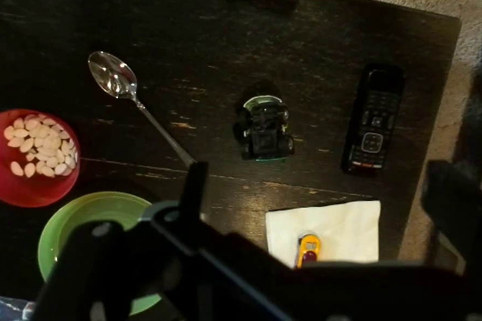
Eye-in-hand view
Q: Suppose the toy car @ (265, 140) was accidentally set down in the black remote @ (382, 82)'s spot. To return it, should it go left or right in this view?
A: left
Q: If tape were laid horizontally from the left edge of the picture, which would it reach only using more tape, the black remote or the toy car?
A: the black remote
